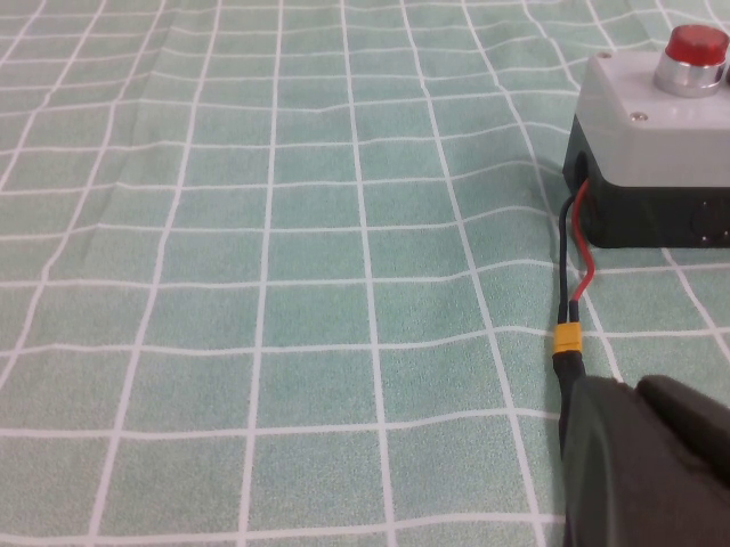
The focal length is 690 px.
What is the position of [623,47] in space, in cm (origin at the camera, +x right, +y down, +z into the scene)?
(17.3, -15.8, 47.4)

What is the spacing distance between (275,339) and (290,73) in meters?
0.251

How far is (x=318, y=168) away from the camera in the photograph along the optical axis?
395 millimetres

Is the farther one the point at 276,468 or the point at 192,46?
the point at 192,46

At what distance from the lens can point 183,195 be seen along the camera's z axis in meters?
0.384

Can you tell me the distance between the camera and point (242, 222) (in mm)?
362

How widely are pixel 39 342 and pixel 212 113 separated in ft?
0.656

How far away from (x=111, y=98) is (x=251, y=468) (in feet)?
1.051

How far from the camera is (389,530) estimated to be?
228 millimetres

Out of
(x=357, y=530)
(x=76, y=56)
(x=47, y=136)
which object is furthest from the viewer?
(x=76, y=56)

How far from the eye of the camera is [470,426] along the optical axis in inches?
10.01

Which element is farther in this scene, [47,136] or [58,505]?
[47,136]

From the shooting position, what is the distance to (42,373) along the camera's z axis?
0.967 feet

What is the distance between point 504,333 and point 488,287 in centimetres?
2.8

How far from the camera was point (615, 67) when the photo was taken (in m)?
0.317

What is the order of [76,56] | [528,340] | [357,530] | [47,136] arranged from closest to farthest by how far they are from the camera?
[357,530] < [528,340] < [47,136] < [76,56]

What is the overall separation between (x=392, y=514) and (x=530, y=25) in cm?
40.1

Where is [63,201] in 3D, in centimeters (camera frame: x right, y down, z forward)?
(-16.8, -4.4, 38.7)

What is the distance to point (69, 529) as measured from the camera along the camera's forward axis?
0.241 meters

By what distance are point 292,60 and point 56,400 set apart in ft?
1.004

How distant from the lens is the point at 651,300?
0.969 feet

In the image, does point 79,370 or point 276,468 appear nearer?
point 276,468

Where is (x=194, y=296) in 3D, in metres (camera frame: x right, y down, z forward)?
(-0.080, 0.008, 0.322)
